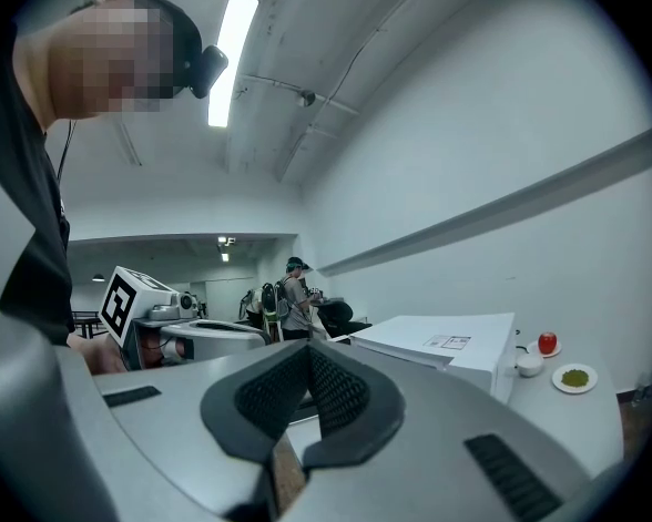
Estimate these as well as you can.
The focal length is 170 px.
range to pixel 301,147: 213.5 centimetres
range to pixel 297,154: 226.6 centimetres
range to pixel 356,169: 176.9 centimetres
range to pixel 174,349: 11.3 centimetres
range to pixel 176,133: 143.0 centimetres
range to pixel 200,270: 417.6 centimetres
